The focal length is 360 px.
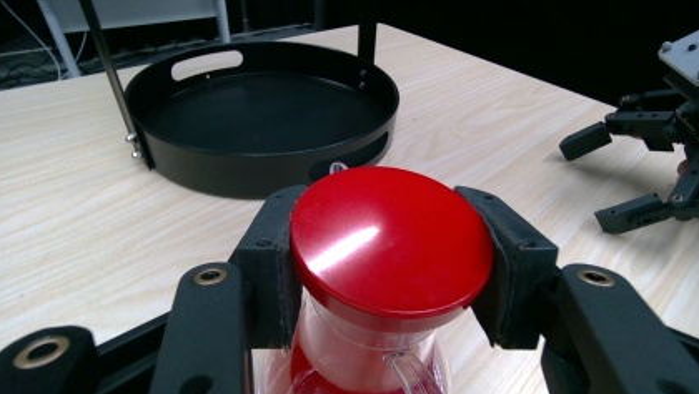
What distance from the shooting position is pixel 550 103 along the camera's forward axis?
1.489ft

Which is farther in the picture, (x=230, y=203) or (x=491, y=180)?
(x=491, y=180)

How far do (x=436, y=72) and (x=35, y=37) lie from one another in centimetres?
204.6

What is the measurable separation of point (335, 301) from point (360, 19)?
374mm

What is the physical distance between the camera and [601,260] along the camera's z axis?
25.6 centimetres

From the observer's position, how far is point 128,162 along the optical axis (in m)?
0.304

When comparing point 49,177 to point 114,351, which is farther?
point 49,177

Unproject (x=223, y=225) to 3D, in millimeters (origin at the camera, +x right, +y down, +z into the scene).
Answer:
(-89, 20, 256)

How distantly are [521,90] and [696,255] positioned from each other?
0.285 metres

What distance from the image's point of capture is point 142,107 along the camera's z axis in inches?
13.68

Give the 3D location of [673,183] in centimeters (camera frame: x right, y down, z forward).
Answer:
(30.4, -1.3, 33.7)

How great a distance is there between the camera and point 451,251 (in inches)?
3.12

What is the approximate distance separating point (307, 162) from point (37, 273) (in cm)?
17.8

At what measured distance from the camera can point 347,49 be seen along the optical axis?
1.842 ft

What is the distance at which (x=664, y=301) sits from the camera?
0.232 metres

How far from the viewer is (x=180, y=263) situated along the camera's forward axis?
228 mm

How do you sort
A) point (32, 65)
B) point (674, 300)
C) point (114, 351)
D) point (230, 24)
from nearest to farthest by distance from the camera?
1. point (114, 351)
2. point (674, 300)
3. point (32, 65)
4. point (230, 24)
